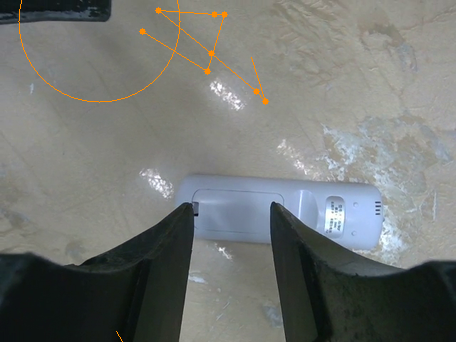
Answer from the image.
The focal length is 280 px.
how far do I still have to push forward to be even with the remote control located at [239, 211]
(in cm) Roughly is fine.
approx. 2 centimeters
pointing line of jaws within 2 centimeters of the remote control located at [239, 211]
no
